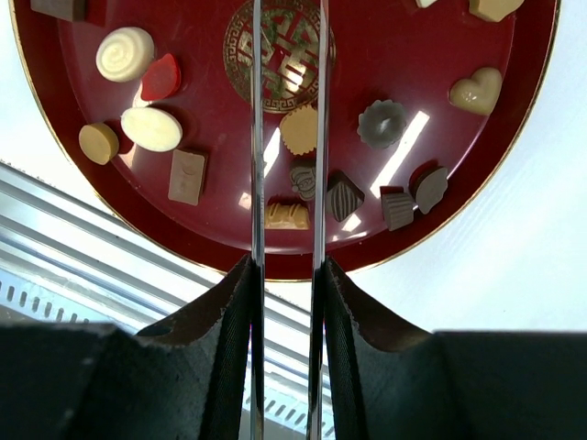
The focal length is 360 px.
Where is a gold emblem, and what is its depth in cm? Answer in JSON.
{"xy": [290, 22], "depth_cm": 21.5}
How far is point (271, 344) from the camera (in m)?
0.319
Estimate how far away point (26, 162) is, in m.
0.264
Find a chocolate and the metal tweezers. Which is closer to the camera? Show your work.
Chocolate: pixel (188, 167), depth ≈ 23.8 cm
Metal tweezers: pixel (258, 249), depth ≈ 13.9 cm
Comparison: 13.9 < 23.8
Answer: metal tweezers
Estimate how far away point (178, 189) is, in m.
0.244
